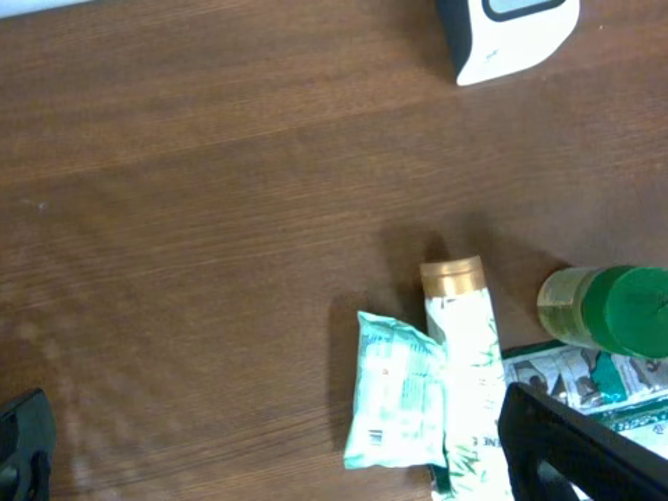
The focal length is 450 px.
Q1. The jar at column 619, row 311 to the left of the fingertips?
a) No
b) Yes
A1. a)

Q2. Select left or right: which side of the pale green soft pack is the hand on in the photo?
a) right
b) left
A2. b)

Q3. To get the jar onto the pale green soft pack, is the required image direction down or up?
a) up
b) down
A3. b)

